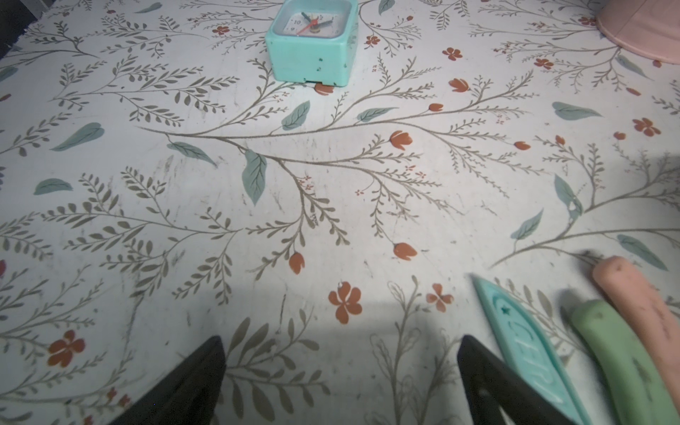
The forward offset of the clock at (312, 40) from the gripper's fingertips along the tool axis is 13.0 centimetres.
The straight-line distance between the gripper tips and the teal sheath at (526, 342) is 8.0 centimetres.
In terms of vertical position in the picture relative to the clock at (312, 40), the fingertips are further down.
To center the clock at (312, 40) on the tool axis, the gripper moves 1.8 centimetres to the left and 11.3 centimetres up.
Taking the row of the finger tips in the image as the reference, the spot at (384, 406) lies below it.
